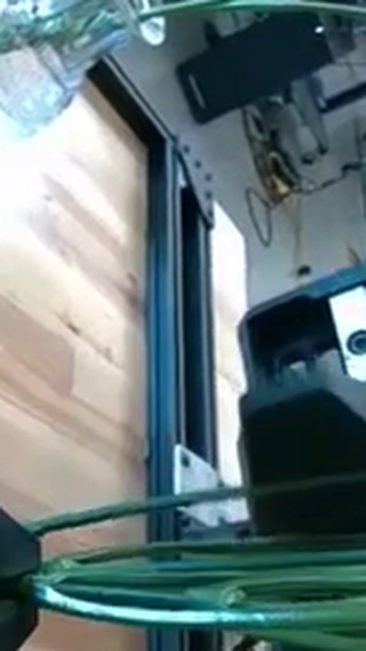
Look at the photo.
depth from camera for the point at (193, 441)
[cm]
61.7
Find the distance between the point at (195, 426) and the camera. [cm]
62.4
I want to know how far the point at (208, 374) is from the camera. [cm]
66.4
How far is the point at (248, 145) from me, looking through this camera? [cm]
402.2
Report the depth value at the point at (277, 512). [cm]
13.6
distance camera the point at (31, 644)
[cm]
39.8
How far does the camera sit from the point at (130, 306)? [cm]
61.6
